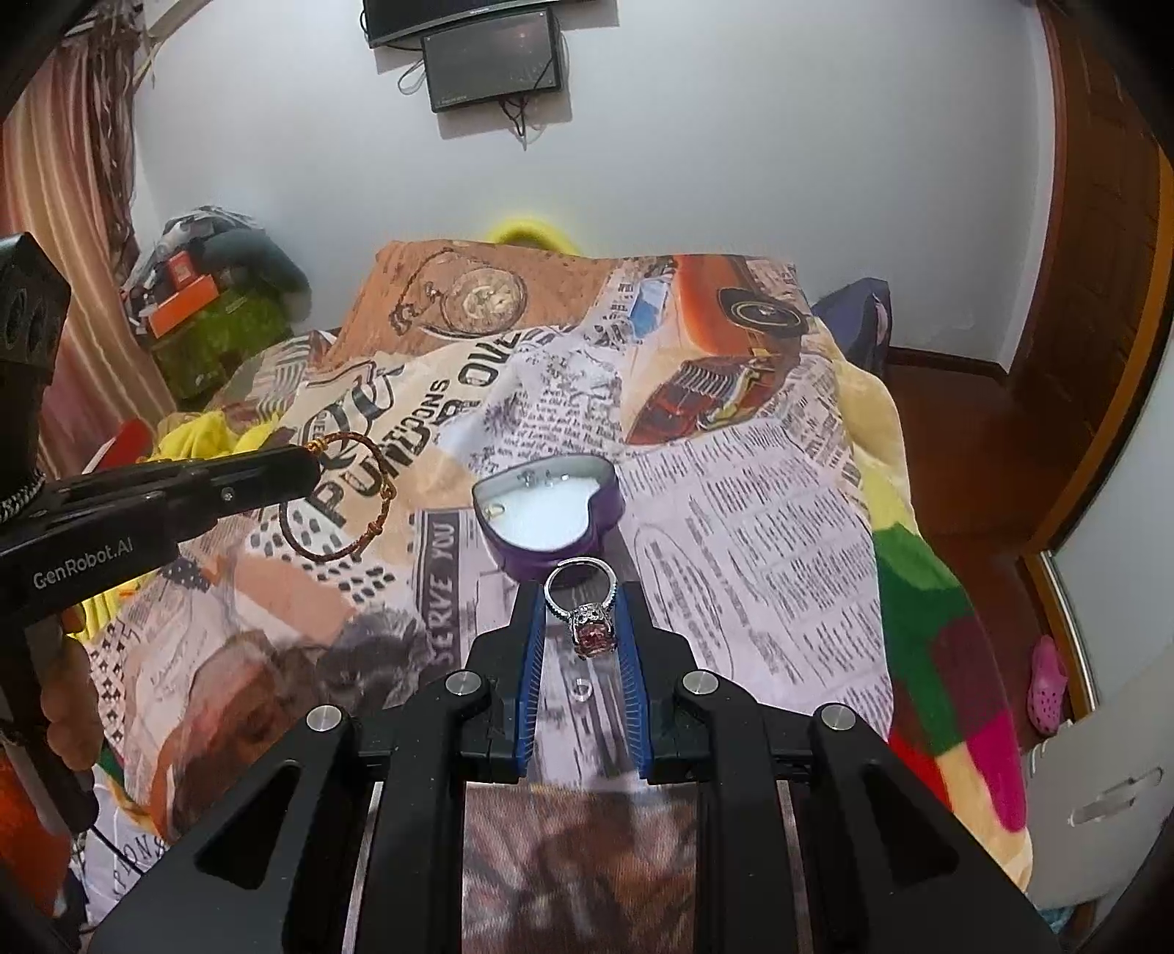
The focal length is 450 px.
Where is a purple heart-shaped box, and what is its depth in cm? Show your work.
Position in the image: (544, 511)
Edge pixels: (486, 540), (618, 486)
Size in the image = √((618 − 486)² + (540 − 486)²) = 143 px
Physical size ≈ 9.4 cm
Depth = focal length × physical size ÷ size in the image = 450 × 9.4 ÷ 143 = 29.6 cm
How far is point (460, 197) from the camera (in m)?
1.230
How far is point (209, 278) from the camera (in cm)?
104.4
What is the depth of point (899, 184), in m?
0.960
